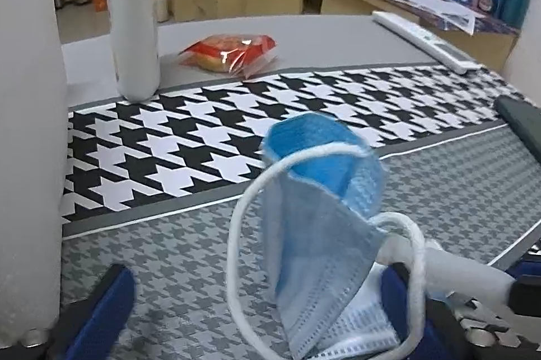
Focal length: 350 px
Q: If this image were split down the middle into two tiles, which tile would lack the black phone, left or right?
A: left
Q: To tow the black phone farther from the red snack packet located at (242, 55), which way should the robot drag it, left or right?
A: right
